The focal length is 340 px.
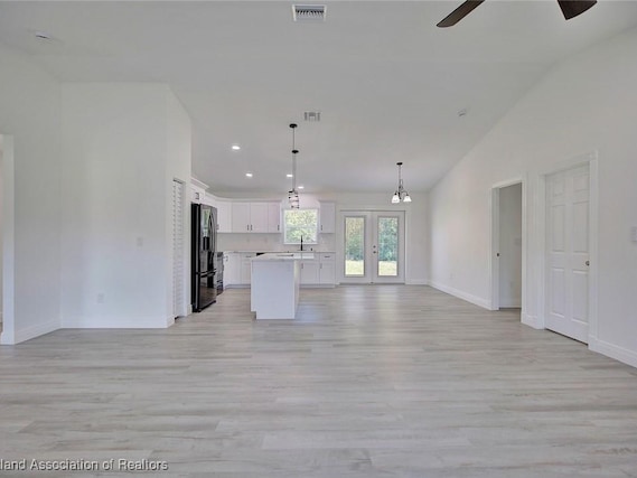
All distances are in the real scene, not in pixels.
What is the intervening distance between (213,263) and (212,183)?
2851mm

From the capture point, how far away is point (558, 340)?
3.86 m

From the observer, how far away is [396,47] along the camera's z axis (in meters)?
3.59

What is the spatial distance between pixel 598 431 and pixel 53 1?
512cm

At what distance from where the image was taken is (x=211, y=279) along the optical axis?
19.7 ft

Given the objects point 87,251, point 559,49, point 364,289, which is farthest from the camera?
point 364,289

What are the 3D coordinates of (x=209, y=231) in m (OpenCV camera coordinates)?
(-1.85, -0.13, 5.89)

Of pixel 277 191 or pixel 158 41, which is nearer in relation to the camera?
pixel 158 41

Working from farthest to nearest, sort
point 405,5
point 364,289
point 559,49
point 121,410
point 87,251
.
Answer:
point 364,289 → point 87,251 → point 559,49 → point 405,5 → point 121,410

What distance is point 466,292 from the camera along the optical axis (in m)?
6.49

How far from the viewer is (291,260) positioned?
4950mm

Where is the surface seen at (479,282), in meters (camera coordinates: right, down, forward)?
(2.81, 0.76, 5.95)

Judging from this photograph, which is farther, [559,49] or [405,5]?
[559,49]

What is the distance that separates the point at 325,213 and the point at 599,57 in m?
5.99

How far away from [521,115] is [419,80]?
1638mm

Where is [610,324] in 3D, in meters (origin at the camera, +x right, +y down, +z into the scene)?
(2.87, 0.84, 3.34)

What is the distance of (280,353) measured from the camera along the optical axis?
11.2 feet

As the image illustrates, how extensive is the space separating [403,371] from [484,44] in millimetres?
3354

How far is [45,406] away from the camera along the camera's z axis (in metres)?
2.31

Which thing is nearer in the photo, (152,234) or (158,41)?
(158,41)

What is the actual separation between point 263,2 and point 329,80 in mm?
1474

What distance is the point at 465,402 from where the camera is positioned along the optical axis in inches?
92.8

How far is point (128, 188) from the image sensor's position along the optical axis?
4420mm
